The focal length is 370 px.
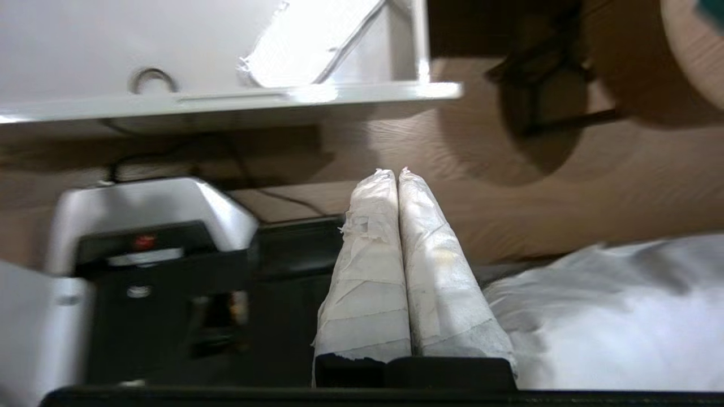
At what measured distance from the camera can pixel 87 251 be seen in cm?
71.9

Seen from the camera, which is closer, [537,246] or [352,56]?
[352,56]

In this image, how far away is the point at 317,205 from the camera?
1.035m

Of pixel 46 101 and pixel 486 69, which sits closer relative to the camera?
pixel 46 101

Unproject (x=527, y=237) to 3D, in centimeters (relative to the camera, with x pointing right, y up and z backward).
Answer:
(51.4, -10.2, -114.7)

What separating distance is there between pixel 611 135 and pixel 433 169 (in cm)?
61.6

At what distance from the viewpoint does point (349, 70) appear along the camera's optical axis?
634mm

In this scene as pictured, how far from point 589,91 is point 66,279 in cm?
146.9

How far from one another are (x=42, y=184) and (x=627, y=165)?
5.575ft

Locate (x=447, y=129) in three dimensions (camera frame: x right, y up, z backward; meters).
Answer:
(0.246, 0.220, -1.076)

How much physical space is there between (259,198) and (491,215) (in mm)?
691

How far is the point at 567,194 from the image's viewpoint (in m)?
1.158

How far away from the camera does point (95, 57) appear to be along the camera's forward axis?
1.850ft

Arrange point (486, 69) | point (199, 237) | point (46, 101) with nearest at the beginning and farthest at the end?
point (46, 101) < point (199, 237) < point (486, 69)

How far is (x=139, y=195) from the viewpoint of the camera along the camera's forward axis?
28.49 inches

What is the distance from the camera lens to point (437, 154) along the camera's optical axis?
1.079 meters

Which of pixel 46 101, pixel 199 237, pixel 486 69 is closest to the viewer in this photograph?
pixel 46 101

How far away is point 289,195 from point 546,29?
908 millimetres

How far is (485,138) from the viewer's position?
1101 millimetres

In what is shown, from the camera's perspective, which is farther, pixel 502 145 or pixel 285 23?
pixel 502 145

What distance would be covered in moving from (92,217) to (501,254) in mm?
1061

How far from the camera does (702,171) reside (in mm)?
1230

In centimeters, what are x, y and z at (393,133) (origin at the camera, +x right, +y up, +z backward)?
(8.5, 20.3, -105.0)
